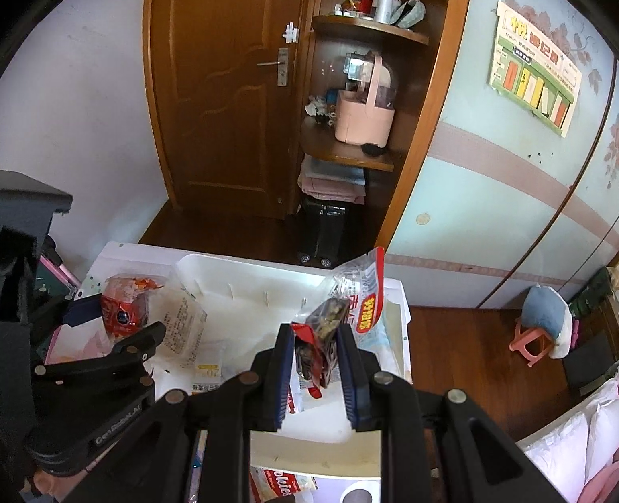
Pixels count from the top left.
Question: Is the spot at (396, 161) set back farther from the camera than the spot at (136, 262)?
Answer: yes

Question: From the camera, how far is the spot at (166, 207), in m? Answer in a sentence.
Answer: The spot at (166, 207) lies at roughly 1.474 meters from the camera.

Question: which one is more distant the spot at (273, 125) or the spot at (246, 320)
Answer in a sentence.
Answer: Comparing how far the spot at (273, 125) and the spot at (246, 320) are from the camera, the farther is the spot at (273, 125).

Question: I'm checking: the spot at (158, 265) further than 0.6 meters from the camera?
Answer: no

